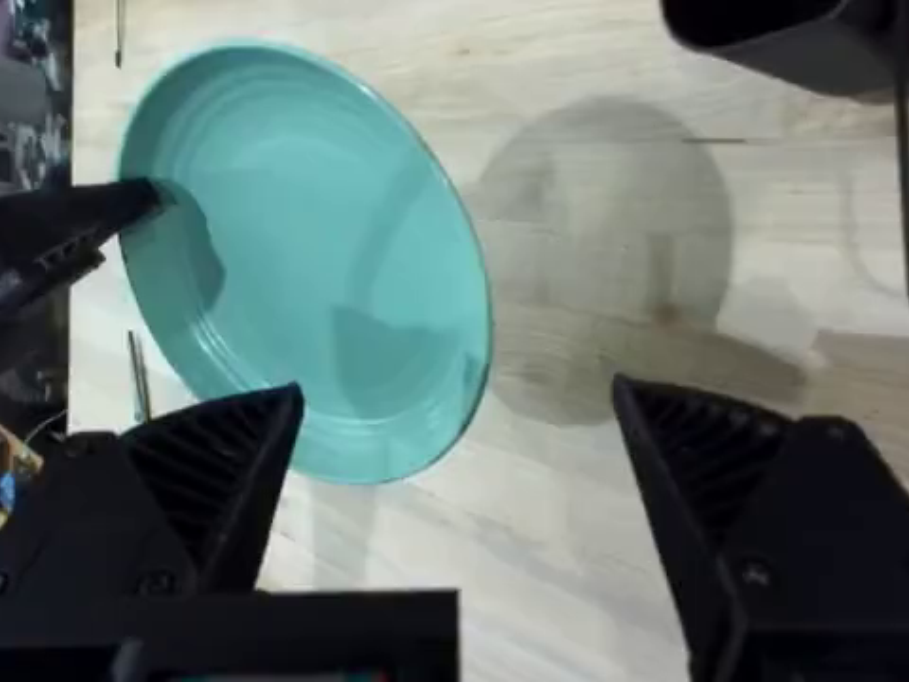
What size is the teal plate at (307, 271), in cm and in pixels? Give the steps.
True size: about 16.7 cm
Edge pixels: (200, 55), (409, 474)
Apparent size = sqrt((409 - 200)^2 + (474 - 55)^2) = 468 px
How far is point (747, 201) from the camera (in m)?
0.320
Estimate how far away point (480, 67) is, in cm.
42.2
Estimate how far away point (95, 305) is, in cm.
82.1
